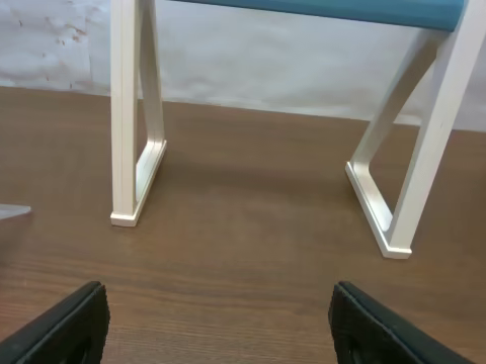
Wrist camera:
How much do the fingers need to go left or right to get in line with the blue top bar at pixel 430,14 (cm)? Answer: 16.2 cm to the right.
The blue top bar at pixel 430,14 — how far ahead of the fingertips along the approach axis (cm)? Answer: 22.5 cm.
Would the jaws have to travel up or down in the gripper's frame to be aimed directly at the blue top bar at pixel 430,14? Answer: Up.
